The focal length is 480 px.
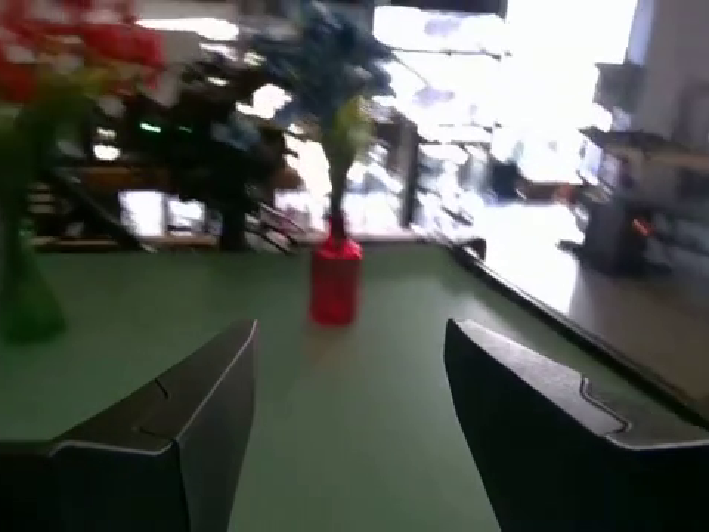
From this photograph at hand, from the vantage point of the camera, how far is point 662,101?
11.338ft

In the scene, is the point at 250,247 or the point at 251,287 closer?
the point at 251,287

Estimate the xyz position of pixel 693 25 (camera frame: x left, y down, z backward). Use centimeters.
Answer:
(-227.1, -161.4, -334.2)

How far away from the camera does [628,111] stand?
141.40 inches

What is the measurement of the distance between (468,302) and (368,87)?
314mm

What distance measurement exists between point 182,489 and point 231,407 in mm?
21

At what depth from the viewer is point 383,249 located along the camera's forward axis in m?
0.826

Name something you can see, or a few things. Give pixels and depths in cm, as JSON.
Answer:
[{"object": "green vase", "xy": [25, 296], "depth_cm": 46.3}]

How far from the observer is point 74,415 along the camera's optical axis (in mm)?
362

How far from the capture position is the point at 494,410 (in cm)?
8.5

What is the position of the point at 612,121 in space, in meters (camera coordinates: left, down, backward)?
(-1.905, -1.071, -3.661)

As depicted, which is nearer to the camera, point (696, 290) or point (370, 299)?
point (370, 299)

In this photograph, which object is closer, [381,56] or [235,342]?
[235,342]

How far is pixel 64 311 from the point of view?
1.745 ft

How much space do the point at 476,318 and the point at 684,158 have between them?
136.70 inches

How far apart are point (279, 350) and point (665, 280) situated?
3.486 meters

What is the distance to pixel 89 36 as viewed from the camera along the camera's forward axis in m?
0.413

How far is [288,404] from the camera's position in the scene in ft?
1.315
